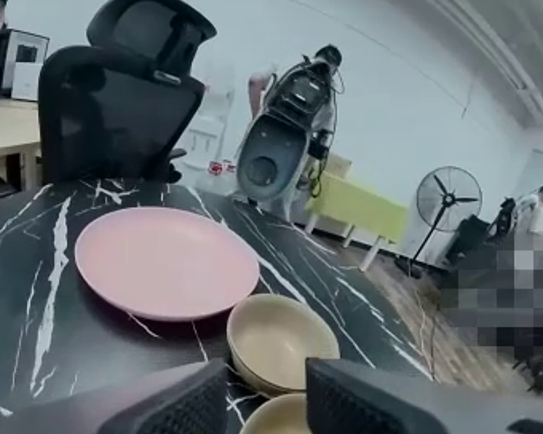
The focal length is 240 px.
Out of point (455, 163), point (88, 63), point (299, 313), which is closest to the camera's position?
point (299, 313)

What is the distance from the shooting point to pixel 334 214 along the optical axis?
1.994 m

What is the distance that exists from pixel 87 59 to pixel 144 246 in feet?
1.231

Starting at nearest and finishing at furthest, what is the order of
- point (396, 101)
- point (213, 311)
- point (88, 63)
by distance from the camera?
point (213, 311)
point (88, 63)
point (396, 101)

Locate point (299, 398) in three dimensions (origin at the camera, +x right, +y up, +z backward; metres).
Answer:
(0.024, -0.144, -0.160)

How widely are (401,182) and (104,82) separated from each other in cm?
288.2

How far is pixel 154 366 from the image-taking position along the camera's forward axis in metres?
0.184

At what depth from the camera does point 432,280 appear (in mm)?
2897

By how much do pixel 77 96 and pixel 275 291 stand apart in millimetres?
528

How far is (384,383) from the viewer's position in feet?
0.203

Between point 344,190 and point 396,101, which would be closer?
point 344,190

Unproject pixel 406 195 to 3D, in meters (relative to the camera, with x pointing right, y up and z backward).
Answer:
(1.611, 0.284, -2.698)

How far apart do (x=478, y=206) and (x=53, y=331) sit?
3.954m

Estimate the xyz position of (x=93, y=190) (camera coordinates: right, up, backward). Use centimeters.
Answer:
(-38.0, 6.5, -44.6)

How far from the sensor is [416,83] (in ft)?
7.328

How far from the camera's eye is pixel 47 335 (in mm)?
159

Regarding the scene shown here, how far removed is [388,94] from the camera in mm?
2244

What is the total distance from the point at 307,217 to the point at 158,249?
2112 millimetres

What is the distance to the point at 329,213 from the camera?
1.985 m

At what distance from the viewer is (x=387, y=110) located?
2300 millimetres

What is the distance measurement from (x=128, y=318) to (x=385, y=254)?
10.811 ft

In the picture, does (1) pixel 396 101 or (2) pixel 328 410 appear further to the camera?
(1) pixel 396 101

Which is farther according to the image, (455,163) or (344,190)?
(455,163)
